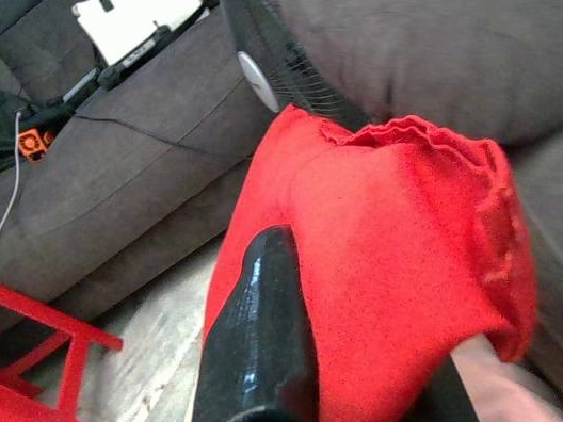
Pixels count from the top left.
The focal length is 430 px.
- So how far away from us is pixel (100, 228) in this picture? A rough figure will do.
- 90cm.
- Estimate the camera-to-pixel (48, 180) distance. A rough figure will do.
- I'd estimate 90cm.
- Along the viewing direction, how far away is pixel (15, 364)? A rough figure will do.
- Around 105cm.
